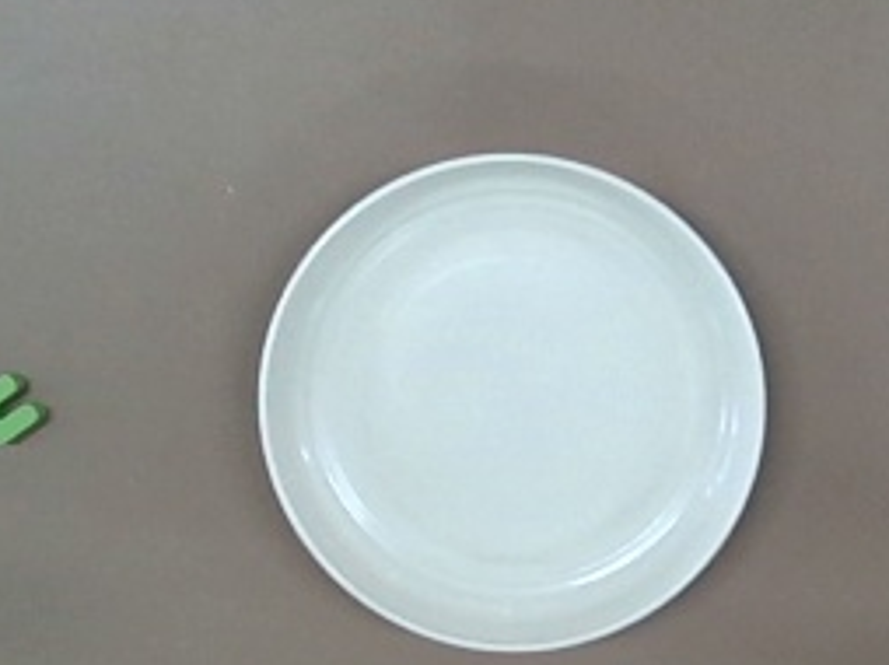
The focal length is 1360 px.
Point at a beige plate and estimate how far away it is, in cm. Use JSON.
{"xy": [512, 400], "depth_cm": 54.8}
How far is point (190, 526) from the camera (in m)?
0.567
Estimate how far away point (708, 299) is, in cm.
52.9
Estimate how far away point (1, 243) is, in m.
0.547
